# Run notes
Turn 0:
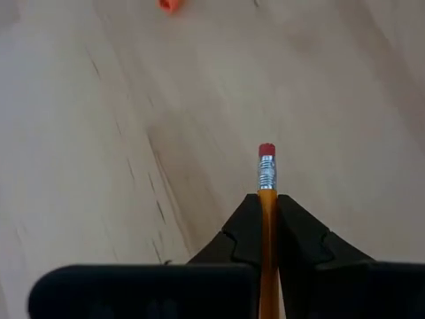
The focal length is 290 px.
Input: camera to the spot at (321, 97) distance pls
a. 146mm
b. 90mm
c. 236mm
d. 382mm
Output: a
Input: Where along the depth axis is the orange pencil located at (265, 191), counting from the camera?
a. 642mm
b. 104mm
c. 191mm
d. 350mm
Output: b
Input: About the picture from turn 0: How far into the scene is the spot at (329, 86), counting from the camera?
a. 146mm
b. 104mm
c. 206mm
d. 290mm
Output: a
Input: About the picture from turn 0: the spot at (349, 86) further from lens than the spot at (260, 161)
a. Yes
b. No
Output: a
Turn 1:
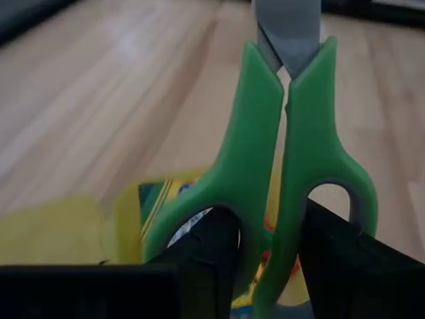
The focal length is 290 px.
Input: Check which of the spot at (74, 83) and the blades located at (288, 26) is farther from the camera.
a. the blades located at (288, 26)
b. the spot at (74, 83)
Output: b
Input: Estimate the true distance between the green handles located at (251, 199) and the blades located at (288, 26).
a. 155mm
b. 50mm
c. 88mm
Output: b
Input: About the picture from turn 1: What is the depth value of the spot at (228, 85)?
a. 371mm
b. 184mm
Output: a
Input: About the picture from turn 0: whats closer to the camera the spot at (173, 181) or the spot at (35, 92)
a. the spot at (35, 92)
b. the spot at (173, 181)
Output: b
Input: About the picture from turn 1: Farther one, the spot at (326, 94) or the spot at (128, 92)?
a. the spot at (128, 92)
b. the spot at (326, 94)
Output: a
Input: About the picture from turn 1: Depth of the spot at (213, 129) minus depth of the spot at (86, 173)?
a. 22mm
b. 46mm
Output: b
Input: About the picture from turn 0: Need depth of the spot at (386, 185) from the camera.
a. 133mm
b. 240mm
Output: a
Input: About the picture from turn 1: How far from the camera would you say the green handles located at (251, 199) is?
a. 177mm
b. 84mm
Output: b
